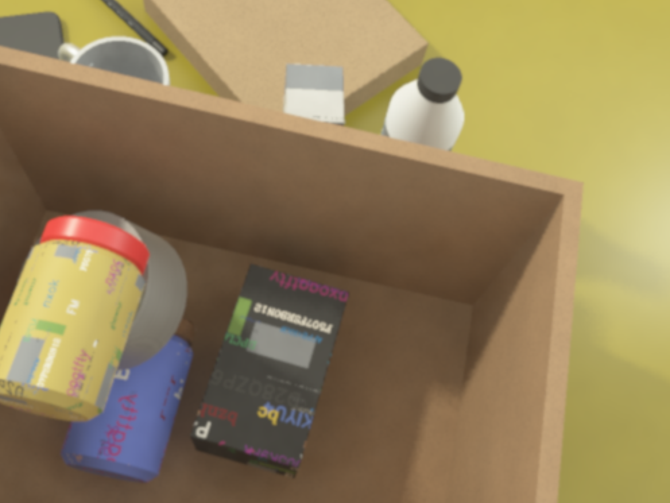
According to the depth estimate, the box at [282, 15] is 28.3 inches from the camera.
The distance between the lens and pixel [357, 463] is 24.2 inches.
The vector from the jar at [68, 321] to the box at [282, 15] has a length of 15.2 inches.
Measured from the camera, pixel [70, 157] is 22.1 inches away.
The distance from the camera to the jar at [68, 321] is 17.4 inches.
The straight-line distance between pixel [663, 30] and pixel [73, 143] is 23.3 inches.
